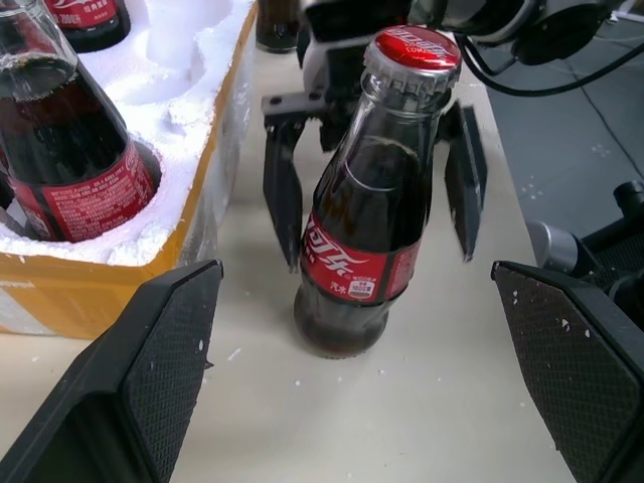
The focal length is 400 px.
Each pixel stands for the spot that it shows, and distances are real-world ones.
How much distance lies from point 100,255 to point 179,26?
176 mm

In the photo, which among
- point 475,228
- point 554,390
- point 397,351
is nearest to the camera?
point 554,390

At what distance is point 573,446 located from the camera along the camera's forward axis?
0.070 metres

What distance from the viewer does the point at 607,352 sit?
63mm

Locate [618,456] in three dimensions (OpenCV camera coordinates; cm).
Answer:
(4.7, 3.4, 6.2)

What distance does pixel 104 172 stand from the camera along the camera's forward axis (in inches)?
5.84

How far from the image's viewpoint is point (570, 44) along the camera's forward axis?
0.915ft

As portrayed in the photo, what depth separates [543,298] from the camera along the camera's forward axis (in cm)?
8.0

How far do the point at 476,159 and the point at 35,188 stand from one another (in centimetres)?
17.1

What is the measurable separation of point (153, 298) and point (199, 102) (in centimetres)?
15.1

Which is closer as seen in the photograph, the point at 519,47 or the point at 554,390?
the point at 554,390

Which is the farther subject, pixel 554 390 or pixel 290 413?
pixel 290 413

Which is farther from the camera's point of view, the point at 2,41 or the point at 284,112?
the point at 284,112

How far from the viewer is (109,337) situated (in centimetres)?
6.4

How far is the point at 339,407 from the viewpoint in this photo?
212 mm

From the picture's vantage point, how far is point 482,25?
0.267 meters

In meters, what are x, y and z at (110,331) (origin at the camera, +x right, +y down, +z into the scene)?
(-0.035, 0.015, 0.065)

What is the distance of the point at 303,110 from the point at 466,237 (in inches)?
3.58

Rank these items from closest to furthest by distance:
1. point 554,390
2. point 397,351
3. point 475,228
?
1. point 554,390
2. point 475,228
3. point 397,351

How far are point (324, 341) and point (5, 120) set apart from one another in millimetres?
165

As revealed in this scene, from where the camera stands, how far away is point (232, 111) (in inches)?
9.73

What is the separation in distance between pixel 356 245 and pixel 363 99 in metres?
0.054

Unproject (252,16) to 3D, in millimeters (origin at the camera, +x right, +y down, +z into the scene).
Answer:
(-47, -153, 263)
